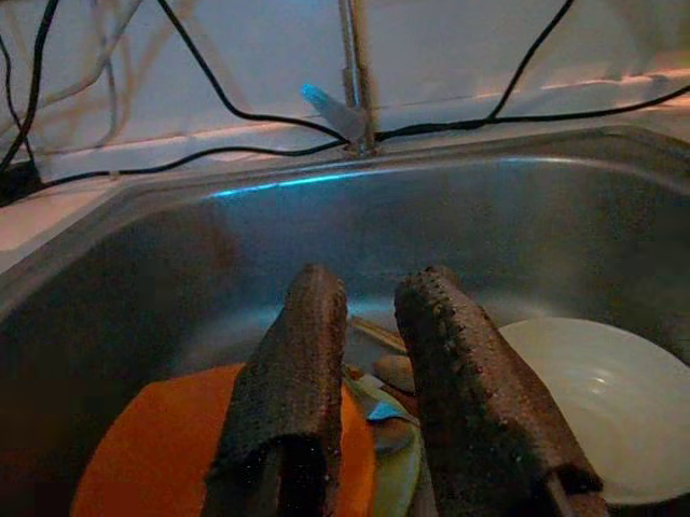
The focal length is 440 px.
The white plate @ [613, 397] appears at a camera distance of 31 cm.
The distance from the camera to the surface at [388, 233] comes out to 45 cm.
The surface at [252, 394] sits 6 cm from the camera.
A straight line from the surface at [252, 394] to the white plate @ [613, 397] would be 33 cm long.
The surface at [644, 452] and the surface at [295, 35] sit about 47 cm from each other.
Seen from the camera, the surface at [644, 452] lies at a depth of 28 cm.
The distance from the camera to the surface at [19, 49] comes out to 45 cm.
